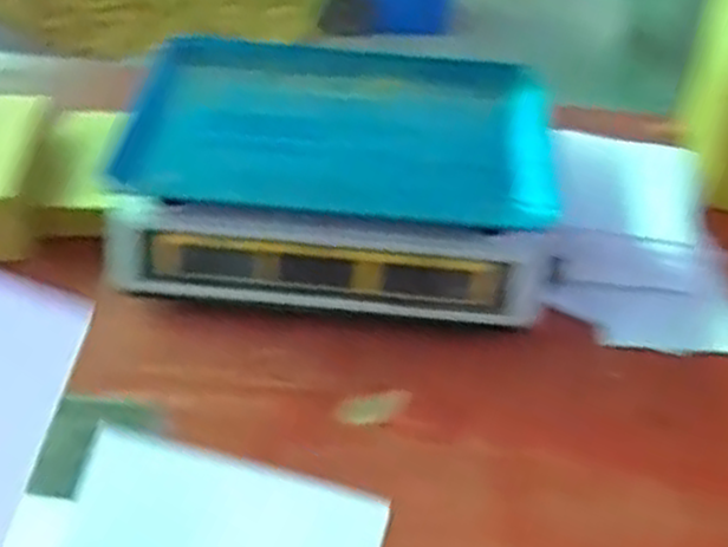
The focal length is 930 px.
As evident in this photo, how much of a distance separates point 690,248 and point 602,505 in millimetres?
244

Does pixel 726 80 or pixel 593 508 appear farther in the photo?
pixel 726 80

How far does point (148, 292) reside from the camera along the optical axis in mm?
698

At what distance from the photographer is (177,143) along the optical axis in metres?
0.709

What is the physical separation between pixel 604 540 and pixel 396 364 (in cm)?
19.9

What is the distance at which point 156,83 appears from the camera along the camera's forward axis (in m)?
0.750

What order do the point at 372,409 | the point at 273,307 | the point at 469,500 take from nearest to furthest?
1. the point at 469,500
2. the point at 372,409
3. the point at 273,307

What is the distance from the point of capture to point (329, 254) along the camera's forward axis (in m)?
0.681

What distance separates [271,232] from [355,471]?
0.193 metres

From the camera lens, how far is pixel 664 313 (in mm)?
707

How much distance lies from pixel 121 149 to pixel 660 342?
0.428m

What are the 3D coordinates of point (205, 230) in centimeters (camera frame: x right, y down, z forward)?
(-11.6, -3.1, 67.7)

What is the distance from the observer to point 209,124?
2.404 ft

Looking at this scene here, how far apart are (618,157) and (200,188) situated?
349 millimetres

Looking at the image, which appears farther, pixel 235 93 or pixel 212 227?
pixel 235 93

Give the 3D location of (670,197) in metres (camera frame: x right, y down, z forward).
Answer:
(0.252, -0.062, 0.767)

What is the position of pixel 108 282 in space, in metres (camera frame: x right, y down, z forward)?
(-0.194, 0.007, 0.702)

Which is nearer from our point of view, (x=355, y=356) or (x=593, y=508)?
(x=593, y=508)

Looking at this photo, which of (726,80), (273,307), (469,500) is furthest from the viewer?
(726,80)

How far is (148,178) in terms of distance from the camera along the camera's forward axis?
670 mm

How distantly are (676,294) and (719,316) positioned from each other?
3.7cm

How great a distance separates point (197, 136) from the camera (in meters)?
0.721

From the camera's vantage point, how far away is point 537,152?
0.714 metres
